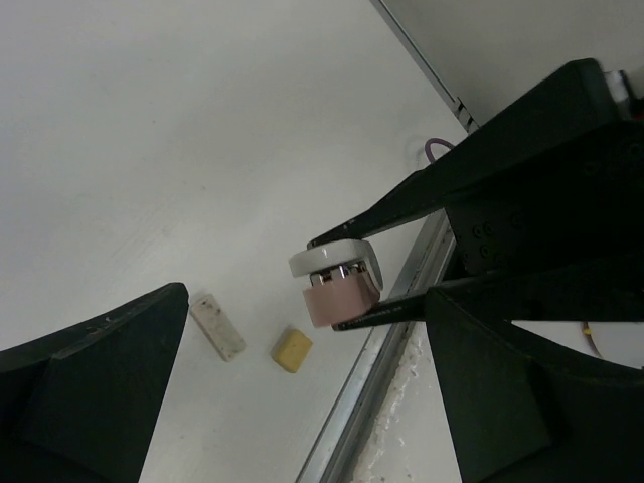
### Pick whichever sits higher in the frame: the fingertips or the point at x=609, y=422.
the fingertips

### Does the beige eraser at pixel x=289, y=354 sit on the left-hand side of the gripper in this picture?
yes

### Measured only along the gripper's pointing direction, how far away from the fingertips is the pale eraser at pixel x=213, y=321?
approx. 3 inches

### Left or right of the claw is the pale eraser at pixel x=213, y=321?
left

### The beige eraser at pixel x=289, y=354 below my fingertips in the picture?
yes

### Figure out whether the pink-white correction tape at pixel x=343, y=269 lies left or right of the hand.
right

